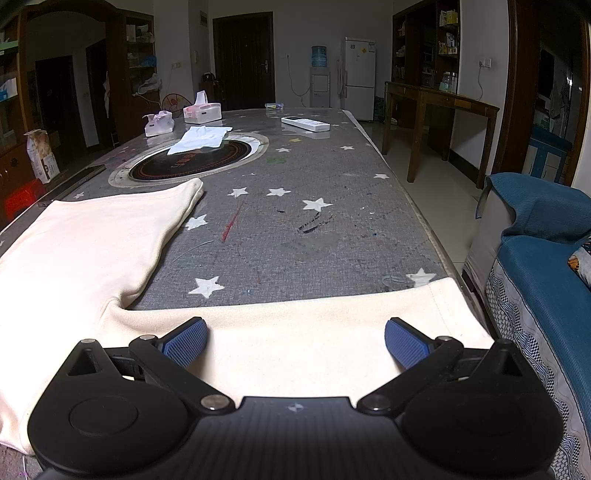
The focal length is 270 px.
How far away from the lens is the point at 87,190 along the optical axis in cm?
37.8

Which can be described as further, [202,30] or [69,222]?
[202,30]

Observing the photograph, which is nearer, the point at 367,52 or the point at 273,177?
the point at 273,177

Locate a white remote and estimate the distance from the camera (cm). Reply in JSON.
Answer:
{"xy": [305, 123], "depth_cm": 58.2}

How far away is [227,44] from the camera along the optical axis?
3612 millimetres

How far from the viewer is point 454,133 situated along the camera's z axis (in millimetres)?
2359

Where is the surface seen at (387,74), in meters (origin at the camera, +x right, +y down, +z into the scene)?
(1.577, -3.104, 3.774)

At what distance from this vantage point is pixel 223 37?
3.526 meters

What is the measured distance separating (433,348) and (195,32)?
484.4 cm

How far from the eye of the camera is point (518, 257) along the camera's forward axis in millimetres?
695

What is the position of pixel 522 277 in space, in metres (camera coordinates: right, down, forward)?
(0.724, 0.070, 0.651)

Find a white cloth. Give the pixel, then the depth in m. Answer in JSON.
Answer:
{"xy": [201, 138], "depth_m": 0.555}

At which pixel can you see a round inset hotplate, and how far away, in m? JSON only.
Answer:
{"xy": [192, 162], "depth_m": 0.441}

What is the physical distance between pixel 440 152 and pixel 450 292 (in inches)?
127.67

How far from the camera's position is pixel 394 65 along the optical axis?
363.6 cm

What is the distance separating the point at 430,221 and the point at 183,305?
1.682 m

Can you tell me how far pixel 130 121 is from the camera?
9.792 ft

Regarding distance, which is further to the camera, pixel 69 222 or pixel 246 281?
pixel 69 222

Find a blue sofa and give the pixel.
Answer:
(547, 258)

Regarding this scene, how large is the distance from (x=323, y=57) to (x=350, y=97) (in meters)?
0.910

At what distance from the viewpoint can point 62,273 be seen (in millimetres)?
192
